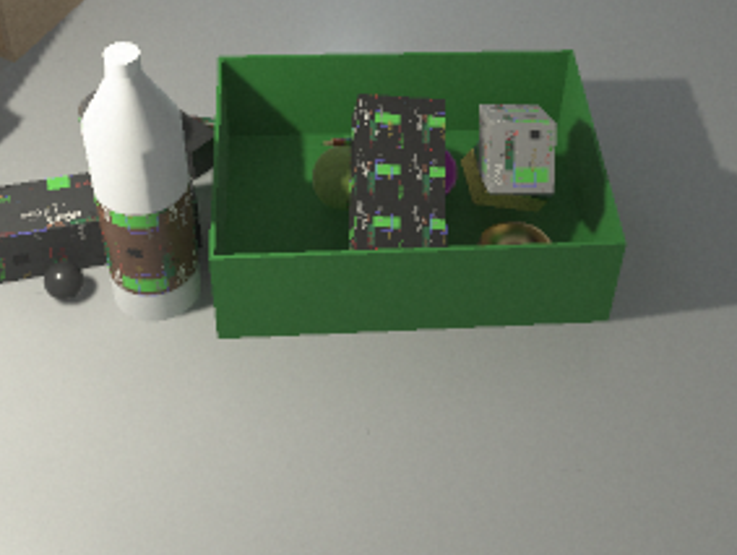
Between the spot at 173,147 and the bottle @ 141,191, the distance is 0.05 meters.
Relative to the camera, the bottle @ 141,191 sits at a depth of 1.15 meters.
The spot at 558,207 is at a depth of 1.40 meters.
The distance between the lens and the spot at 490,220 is 1.38 meters.
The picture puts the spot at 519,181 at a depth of 1.22 meters.
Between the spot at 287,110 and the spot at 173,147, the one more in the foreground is the spot at 173,147.
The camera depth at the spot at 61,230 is 1.28 meters.
